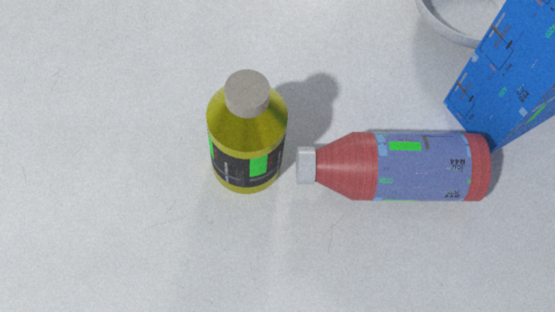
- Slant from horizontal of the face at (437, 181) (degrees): 48 degrees
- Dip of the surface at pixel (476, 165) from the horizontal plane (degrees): 20 degrees
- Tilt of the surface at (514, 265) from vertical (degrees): 90 degrees
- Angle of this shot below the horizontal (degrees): 65 degrees
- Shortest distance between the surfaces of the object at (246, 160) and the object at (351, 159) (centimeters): 1.1 cm
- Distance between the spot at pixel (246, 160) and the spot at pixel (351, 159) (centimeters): 8.1 cm
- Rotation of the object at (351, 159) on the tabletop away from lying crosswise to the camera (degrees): 1 degree
